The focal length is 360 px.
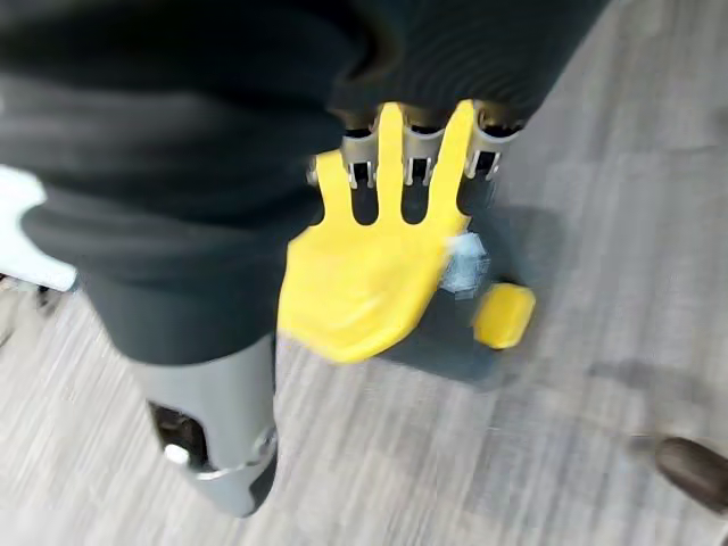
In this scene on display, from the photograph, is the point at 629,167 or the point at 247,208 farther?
the point at 629,167

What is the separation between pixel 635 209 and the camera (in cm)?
59.6

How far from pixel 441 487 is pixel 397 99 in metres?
0.678

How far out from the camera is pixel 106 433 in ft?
4.237

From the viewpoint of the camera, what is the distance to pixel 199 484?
61 millimetres

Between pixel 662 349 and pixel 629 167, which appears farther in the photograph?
pixel 629 167

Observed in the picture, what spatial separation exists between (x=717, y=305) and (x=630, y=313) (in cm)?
10.0

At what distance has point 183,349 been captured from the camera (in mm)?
47

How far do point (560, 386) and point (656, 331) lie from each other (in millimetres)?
155

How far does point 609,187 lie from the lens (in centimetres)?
63.0

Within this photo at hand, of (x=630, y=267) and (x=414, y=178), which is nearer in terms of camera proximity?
(x=414, y=178)

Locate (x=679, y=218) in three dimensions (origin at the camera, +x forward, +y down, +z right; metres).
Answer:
(0.557, -0.111, 0.518)

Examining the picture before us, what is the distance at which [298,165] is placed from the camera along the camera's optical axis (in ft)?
0.151

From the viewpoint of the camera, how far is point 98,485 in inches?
47.55

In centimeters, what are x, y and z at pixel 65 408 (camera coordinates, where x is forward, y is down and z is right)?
(155.1, 51.2, -121.4)

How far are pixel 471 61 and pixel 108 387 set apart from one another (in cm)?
168.5

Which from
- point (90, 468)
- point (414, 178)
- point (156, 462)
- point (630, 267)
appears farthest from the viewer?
point (90, 468)

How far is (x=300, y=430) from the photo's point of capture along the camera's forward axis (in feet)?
2.698

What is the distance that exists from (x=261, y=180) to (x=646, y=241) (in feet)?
2.371

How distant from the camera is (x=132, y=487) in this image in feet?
3.606

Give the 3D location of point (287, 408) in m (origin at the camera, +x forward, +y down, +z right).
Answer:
(0.867, 0.286, -0.144)

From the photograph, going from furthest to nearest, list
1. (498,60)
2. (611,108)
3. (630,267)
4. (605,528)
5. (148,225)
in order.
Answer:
(611,108)
(630,267)
(605,528)
(498,60)
(148,225)

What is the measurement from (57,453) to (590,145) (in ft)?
6.671
